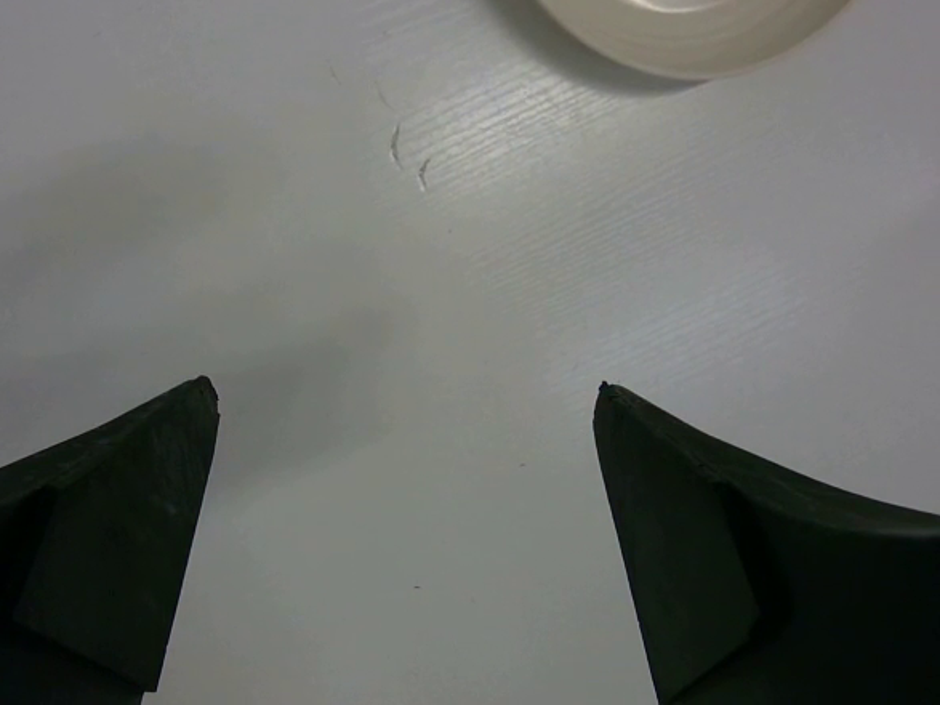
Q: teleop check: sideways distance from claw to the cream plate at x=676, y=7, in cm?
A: 11 cm to the right
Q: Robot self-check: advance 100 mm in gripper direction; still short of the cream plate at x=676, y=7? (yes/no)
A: yes
